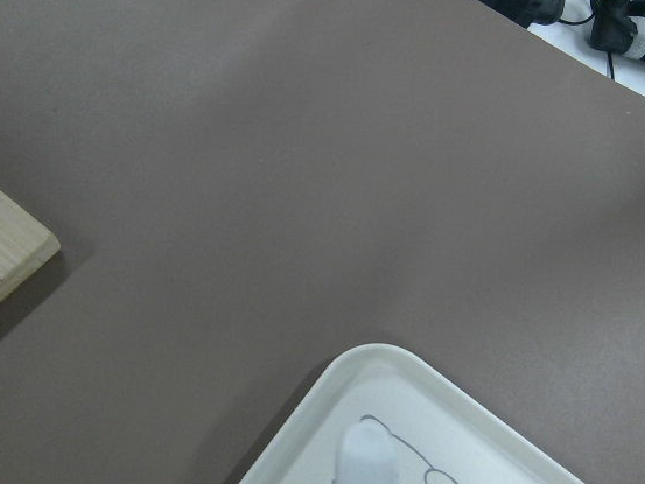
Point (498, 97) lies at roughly 15.2 inches from the camera.
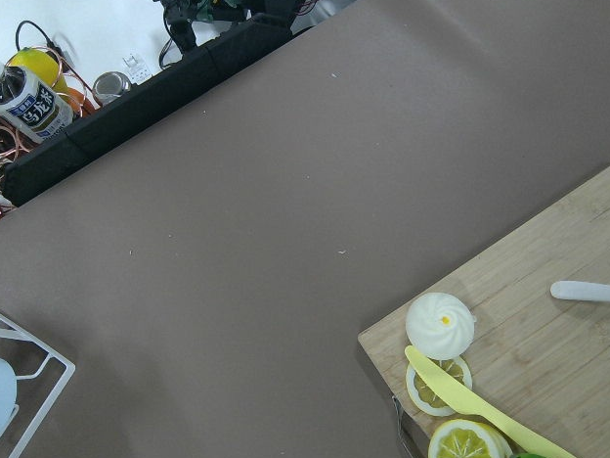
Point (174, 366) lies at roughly 18.0 inches from the camera.
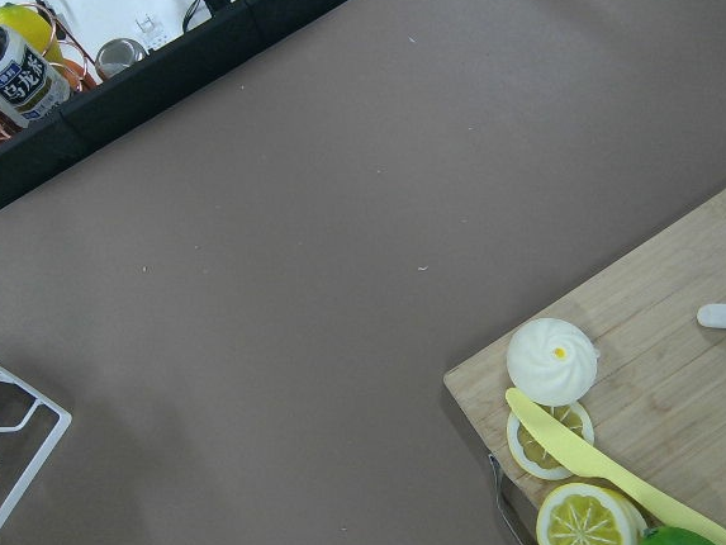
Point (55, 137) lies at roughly 20.1 inches from the camera.
